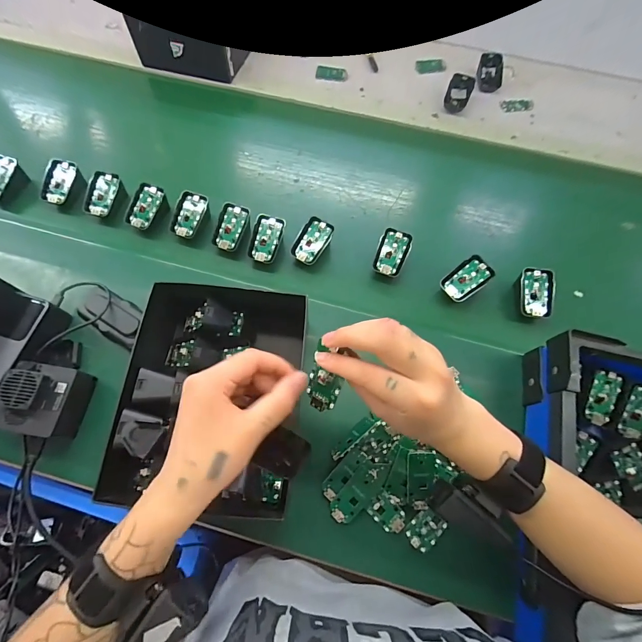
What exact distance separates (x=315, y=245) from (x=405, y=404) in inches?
12.79

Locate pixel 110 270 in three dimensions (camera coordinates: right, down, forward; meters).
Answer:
(-0.312, -0.075, 0.516)

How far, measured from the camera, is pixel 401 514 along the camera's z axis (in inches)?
15.41

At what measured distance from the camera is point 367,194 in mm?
582

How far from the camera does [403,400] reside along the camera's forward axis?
23.8cm

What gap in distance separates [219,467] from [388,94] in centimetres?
73.1

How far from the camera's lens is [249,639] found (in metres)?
0.219

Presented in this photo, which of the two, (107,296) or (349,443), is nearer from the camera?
(349,443)

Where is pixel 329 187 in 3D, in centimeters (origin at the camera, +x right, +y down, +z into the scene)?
(1.4, -22.5, 58.8)

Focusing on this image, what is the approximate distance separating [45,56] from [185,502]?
109.8cm

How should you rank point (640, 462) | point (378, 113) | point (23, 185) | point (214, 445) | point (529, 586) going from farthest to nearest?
1. point (378, 113)
2. point (23, 185)
3. point (640, 462)
4. point (529, 586)
5. point (214, 445)

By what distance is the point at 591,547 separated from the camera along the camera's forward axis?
0.900 ft

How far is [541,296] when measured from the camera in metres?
0.485

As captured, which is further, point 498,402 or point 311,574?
point 498,402

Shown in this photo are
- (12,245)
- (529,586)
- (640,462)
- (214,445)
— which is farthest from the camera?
(12,245)

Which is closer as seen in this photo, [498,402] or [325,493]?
[325,493]

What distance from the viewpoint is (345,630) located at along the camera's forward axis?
228 mm

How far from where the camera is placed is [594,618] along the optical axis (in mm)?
275

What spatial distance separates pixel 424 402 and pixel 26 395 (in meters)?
0.420

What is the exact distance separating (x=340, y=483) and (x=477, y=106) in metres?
0.736

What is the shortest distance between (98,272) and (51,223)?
11.5 cm

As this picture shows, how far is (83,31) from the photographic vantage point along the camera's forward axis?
0.782 metres

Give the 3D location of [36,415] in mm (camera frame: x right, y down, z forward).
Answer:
(-316, 105, 387)
